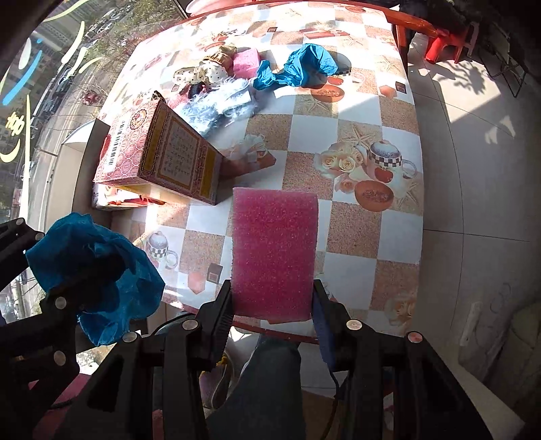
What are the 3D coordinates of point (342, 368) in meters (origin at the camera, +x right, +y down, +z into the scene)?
(0.026, 0.051, 0.063)

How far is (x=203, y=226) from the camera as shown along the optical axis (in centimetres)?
28.4

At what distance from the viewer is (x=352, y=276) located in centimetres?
23.7

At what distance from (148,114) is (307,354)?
92.3cm

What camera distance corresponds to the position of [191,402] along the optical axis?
4.2 centimetres

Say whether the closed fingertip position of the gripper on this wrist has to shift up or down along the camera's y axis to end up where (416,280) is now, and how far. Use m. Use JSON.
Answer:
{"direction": "down", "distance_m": 0.027}

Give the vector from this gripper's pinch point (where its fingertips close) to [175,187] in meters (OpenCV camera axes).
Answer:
(-0.099, -0.081, 0.062)

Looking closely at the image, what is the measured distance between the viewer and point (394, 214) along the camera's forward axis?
233mm

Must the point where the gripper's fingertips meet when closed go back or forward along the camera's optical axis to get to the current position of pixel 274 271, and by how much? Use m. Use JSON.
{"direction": "back", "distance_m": 0.025}

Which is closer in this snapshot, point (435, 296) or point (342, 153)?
point (342, 153)

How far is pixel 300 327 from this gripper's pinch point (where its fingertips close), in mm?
146

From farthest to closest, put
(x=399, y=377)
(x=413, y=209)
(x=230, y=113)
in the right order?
(x=230, y=113) → (x=413, y=209) → (x=399, y=377)

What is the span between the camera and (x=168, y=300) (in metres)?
0.285

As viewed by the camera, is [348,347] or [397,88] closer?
[348,347]

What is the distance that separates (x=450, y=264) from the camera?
678mm

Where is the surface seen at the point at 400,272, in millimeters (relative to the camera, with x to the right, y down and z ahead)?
(161, 52, 224)

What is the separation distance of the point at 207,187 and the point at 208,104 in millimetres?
130

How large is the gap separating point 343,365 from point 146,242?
13.28 inches

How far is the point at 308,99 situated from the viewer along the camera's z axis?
0.270 m

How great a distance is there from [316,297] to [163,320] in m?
1.048

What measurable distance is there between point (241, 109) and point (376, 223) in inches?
9.79

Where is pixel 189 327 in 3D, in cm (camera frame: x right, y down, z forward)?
(-3.4, 4.0, 7.5)

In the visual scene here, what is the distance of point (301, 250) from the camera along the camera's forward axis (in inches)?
4.04

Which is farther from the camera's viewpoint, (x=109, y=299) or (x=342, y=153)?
(x=342, y=153)

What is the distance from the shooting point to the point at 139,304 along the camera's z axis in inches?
3.98

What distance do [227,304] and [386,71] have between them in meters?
0.414

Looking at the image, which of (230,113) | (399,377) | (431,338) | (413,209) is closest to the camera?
(399,377)
